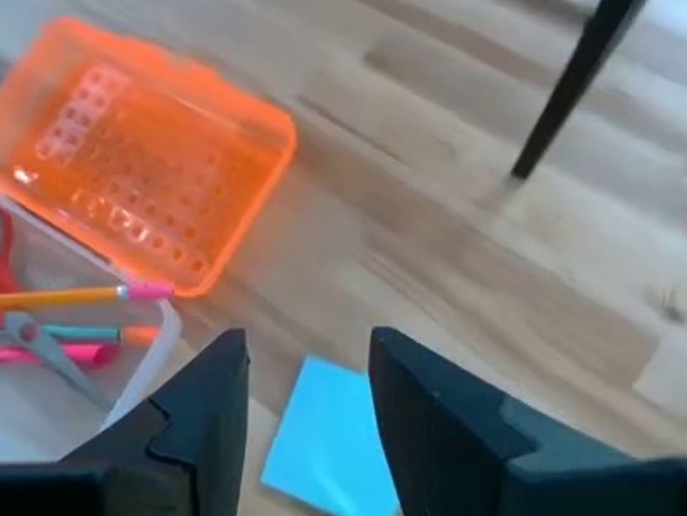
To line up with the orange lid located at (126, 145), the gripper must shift left.
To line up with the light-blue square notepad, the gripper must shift right.
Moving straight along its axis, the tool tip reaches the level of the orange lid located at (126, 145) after 30.3 centimetres.
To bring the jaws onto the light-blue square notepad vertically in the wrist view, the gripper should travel 16.4 centimetres down.
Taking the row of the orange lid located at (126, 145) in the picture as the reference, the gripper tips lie below it.
